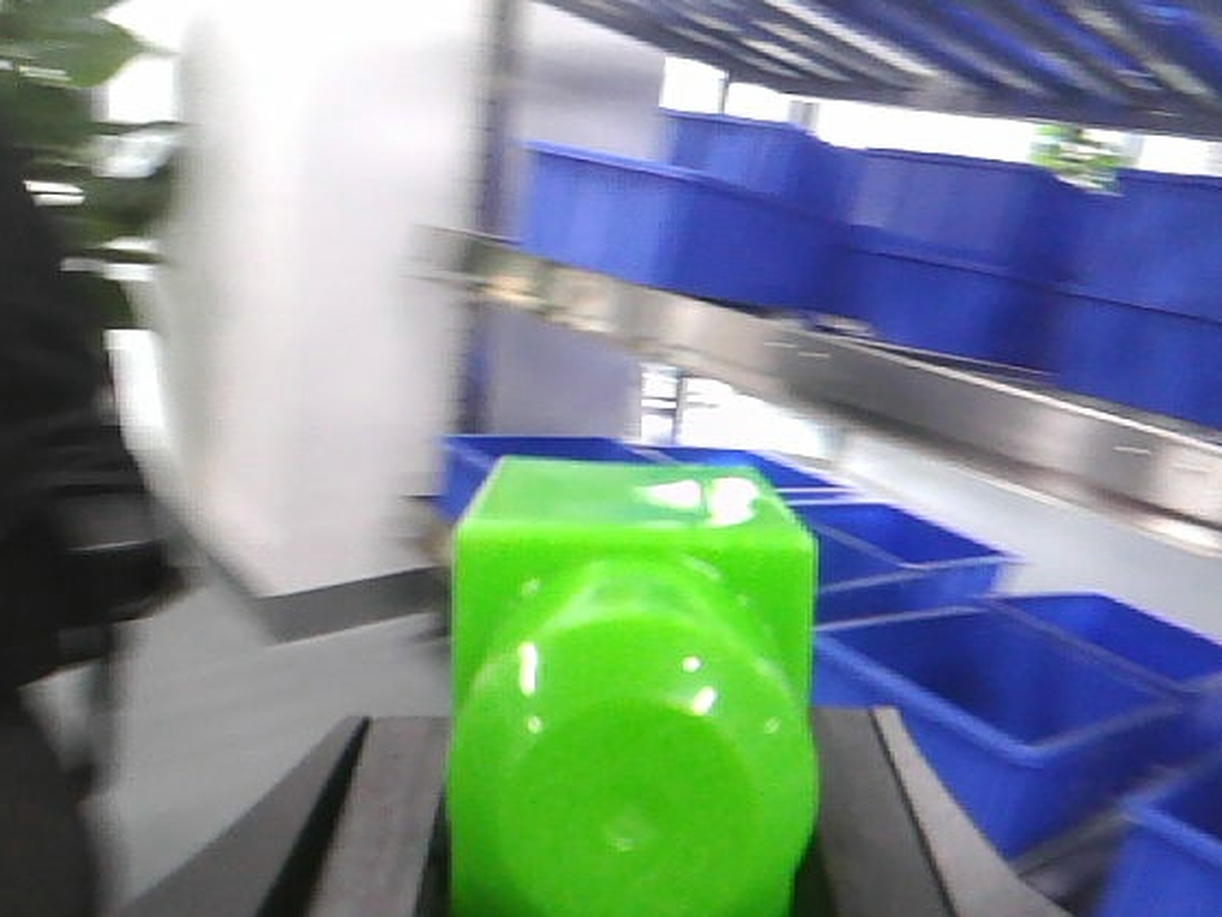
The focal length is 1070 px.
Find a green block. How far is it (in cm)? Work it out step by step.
Position in the image: (636, 769)
Edges: (452, 753), (812, 753)
Size in pixels = 812 - 452 = 360 px
True size ~ 2.9 cm
Depth = focal length * true size / size in pixels = 1070 * 2.9 / 360 = 8.6 cm
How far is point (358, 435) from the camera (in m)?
2.224
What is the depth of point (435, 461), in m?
2.312
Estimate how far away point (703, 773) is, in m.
0.083
